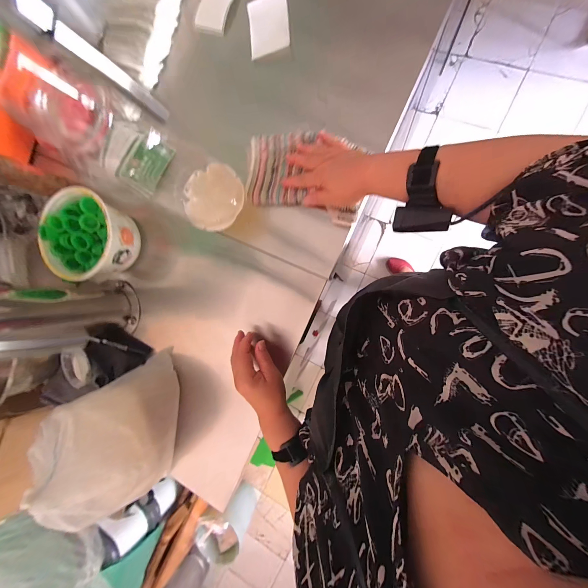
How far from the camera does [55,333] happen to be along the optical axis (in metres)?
0.503

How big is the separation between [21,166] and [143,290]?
0.366m

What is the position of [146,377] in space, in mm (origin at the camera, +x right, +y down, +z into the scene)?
(-292, 165, 490)

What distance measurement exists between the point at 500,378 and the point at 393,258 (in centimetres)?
136.0

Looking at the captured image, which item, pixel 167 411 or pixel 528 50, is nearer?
pixel 167 411

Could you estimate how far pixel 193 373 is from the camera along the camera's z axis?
56.2cm

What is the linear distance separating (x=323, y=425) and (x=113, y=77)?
322 mm

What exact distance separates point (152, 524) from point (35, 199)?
4.535 ft

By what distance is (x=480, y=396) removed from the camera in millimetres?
150

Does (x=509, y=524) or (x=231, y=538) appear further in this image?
(x=231, y=538)

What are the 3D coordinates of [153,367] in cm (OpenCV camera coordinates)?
(-29.2, 15.2, 51.3)

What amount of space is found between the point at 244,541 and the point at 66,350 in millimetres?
1807

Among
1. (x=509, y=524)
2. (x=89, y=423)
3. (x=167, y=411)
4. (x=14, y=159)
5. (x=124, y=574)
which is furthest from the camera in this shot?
(x=124, y=574)

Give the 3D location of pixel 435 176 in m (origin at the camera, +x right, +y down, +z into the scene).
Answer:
(0.176, -0.147, 0.308)

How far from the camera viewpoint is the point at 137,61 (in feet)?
1.644

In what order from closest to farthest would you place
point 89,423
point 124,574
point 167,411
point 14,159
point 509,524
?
point 509,524
point 89,423
point 167,411
point 14,159
point 124,574

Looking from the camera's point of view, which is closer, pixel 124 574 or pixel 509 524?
pixel 509 524

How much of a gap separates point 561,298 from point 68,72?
2.382ft

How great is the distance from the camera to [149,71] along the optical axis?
51.3 cm

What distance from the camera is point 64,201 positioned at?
470mm

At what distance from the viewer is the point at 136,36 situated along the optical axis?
0.499 m

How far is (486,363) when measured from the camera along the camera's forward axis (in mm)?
153

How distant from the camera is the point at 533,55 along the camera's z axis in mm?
1342
